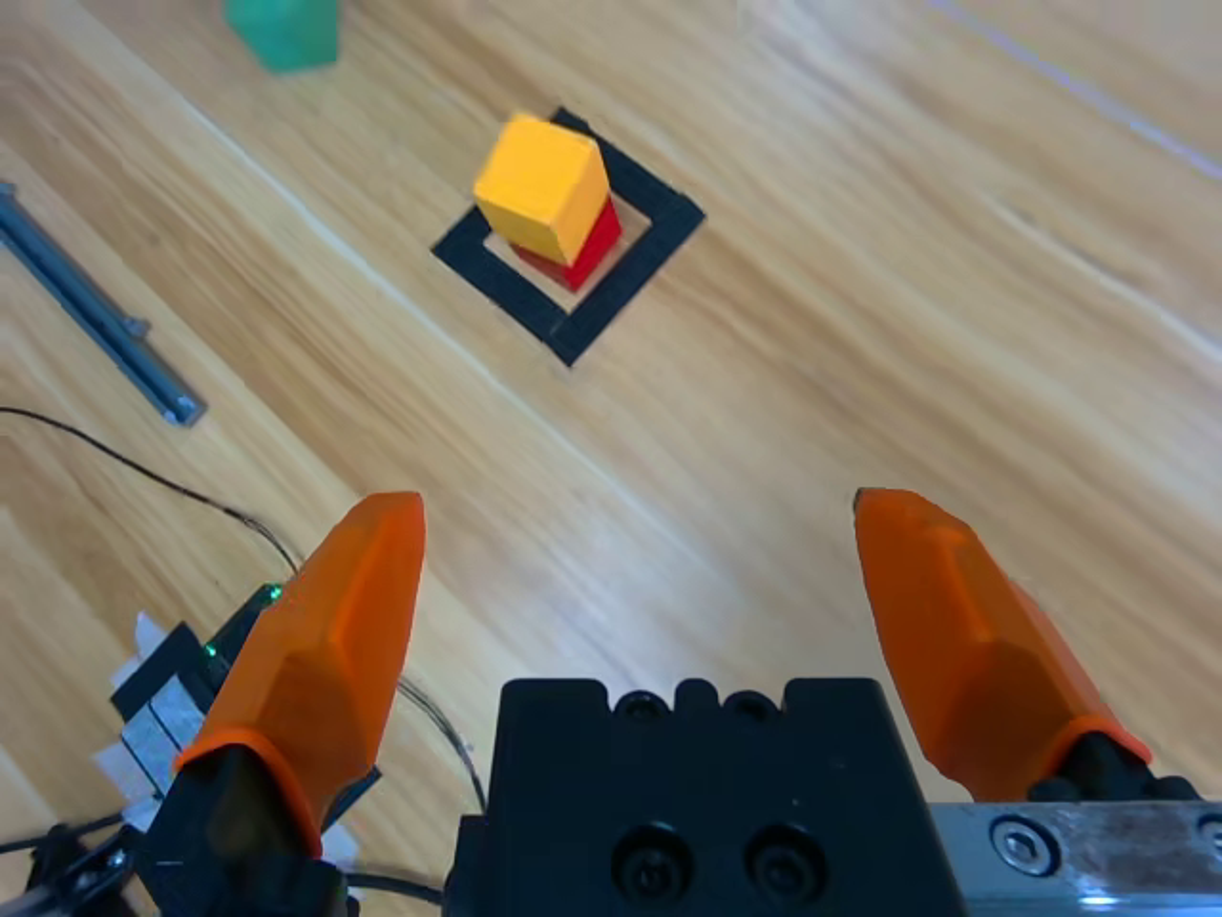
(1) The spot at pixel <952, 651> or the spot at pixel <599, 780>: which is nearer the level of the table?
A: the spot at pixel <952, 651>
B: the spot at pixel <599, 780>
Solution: A
